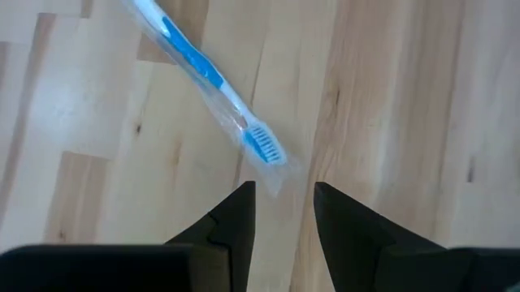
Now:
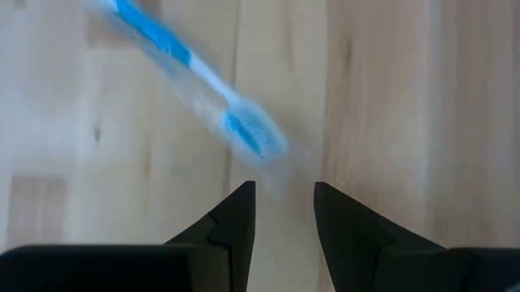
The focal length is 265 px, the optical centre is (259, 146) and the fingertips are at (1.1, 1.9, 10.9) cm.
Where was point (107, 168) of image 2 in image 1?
[143, 157]
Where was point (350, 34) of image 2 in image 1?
[341, 79]
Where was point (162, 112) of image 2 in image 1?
[194, 119]
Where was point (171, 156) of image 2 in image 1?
[195, 153]
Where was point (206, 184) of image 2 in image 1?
[221, 177]
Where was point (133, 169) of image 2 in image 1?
[164, 160]
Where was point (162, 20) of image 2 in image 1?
[202, 50]
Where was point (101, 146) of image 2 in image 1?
[140, 138]
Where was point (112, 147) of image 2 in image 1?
[149, 140]
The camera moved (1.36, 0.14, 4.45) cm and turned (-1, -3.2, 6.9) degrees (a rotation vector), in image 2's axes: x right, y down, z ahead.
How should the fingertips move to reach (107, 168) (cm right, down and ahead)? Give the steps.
Same point in image 1: (143, 157)
Lens distortion: small
Without the rotation = (143, 157) rotated by (1, 3.2, -6.9) degrees = (162, 165)
Shift in x = 162 - 107 = 55 px
Pixels from centre = 162 - 259 = -97 px
Depth = (focal length * move right - pixels from centre * move ahead) / shift = (265 * 1.36 - (-97) * 4.45) / 55 = (360.4 - (-431.65)) / 55 = 792.05 / 55 = 14.4 cm
Right of the camera = (x - centre x) * depth / focal length = (107 - 259) * 14.4 / 265 = -8.3 cm
Down from the camera = (y - centre y) * depth / focal length = (168 - 146) * 14.4 / 265 = 1.2 cm
Offset = (right, down, depth) - fingertips = (-8.3, 1.2, 14.4) - (1.1, 1.9, 10.9) = (-9.4, -0.7, 3.5) cm
Would closing now pinch that exact spot? no
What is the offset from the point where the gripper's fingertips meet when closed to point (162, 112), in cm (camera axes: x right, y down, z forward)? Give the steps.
Same point in image 1: (194, 119)
Lens distortion: small
Without the rotation = (194, 119) rotated by (1, 3.2, -6.9) degrees = (206, 122)
Shift in x = 206 - 162 = 44 px
Pixels from centre = 206 - 259 = -53 px
Depth = (focal length * move right - pixels from centre * move ahead) / shift = (265 * 1.36 - (-53) * 4.45) / 44 = (360.4 - (-235.85)) / 44 = 596.25 / 44 = 13.6 cm
Right of the camera = (x - centre x) * depth / focal length = (162 - 259) * 13.6 / 265 = -5.0 cm
Down from the camera = (y - centre y) * depth / focal length = (112 - 146) * 13.6 / 265 = -1.7 cm
Offset = (right, down, depth) - fingertips = (-5.0, -1.7, 13.6) - (1.1, 1.9, 10.9) = (-6.1, -3.6, 2.7) cm
Would closing now pinch that exact spot? no
